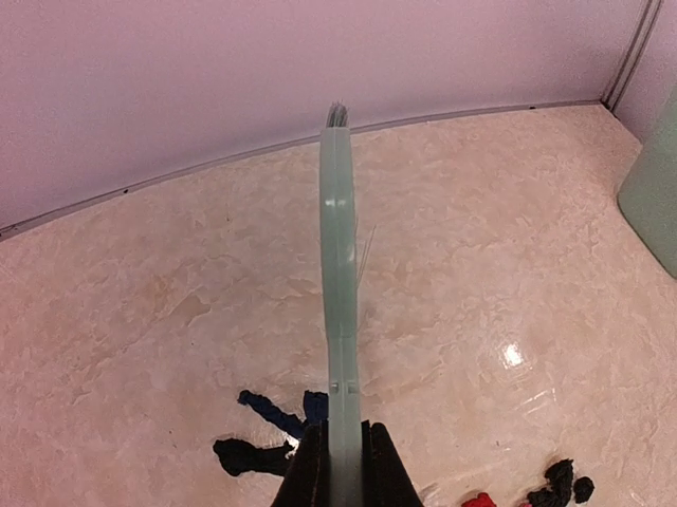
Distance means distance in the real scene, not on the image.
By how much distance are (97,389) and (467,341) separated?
35.4 centimetres

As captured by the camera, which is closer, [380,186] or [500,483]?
[500,483]

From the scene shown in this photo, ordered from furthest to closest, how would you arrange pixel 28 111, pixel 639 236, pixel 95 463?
pixel 639 236, pixel 28 111, pixel 95 463

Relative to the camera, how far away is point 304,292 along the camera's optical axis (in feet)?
1.162

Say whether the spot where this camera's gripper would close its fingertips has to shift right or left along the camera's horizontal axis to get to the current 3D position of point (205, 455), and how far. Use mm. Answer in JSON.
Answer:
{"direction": "left", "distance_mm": 112}

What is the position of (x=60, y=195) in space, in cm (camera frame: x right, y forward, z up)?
(-39.9, 42.7, 8.3)

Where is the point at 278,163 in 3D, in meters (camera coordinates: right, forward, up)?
(-0.076, 0.453, 0.113)

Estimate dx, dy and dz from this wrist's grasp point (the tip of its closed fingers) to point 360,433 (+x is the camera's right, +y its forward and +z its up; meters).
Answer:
(0.004, -0.013, 0.008)

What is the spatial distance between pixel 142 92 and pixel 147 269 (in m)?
0.207

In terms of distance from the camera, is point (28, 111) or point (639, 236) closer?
point (28, 111)

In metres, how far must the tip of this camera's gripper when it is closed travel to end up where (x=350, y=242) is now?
0.054

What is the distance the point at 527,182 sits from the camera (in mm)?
443

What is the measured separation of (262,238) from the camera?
0.389 metres

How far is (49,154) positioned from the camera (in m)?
0.371

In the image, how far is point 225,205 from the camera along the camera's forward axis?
415mm

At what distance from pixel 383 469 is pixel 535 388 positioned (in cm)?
29.4

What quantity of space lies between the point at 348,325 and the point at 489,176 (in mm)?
408

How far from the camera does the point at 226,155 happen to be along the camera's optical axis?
1.595 ft

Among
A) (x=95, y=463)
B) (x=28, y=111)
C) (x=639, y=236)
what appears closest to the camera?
(x=95, y=463)

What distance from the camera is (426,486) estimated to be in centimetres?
25.3

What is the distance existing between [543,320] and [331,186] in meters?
0.322

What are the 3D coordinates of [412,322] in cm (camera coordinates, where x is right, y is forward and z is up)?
(6.6, 33.6, -6.3)

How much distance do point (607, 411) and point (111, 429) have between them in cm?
46.9

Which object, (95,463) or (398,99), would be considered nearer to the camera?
(95,463)

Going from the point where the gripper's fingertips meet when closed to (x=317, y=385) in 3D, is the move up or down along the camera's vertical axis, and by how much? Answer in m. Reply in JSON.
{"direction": "down", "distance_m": 0.060}

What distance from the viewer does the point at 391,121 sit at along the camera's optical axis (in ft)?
1.718

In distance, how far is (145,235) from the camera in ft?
1.288
